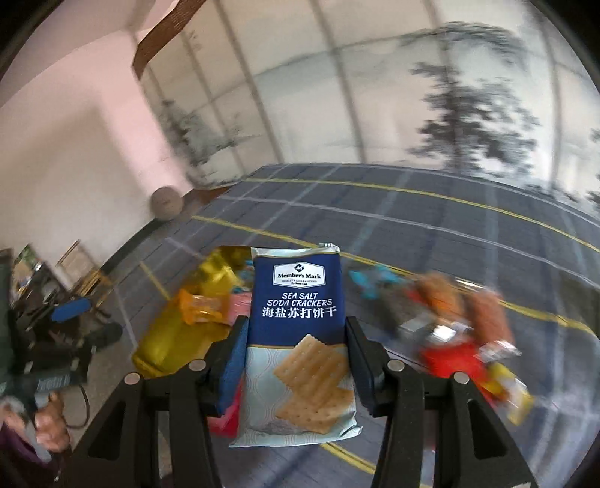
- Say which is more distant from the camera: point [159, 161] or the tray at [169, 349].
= point [159, 161]
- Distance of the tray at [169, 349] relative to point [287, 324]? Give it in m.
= 0.28
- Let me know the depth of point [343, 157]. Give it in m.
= 1.09
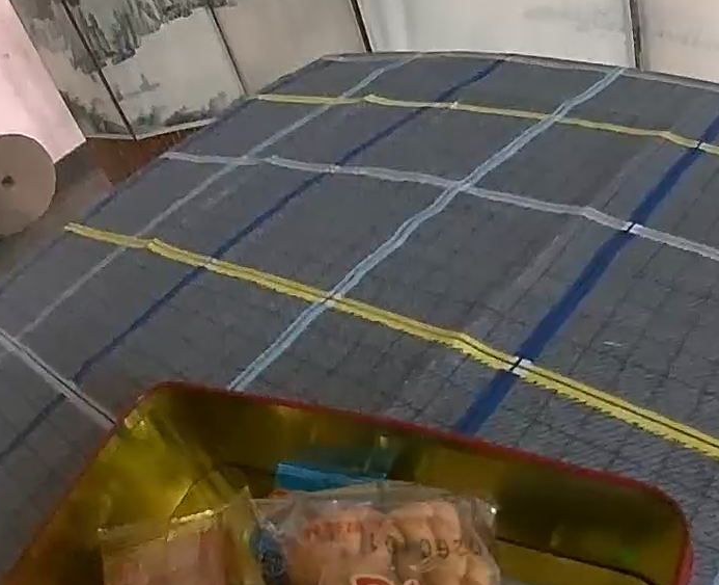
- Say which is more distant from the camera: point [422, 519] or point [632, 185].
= point [632, 185]
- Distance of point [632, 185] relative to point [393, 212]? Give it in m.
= 0.13
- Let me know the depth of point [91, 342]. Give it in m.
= 0.34
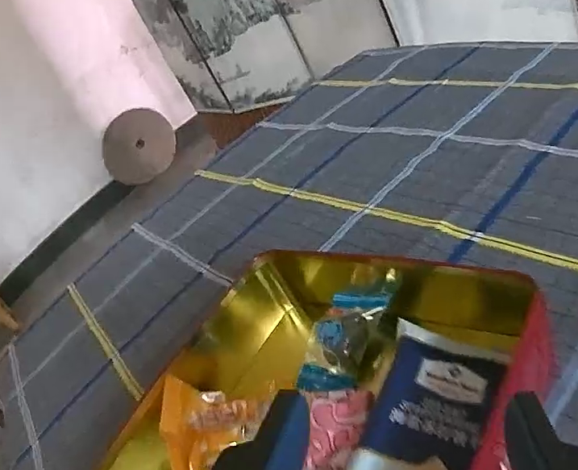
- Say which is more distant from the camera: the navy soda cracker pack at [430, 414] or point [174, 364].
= point [174, 364]
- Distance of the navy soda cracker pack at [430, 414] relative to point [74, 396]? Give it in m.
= 0.31
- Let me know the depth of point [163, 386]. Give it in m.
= 0.25
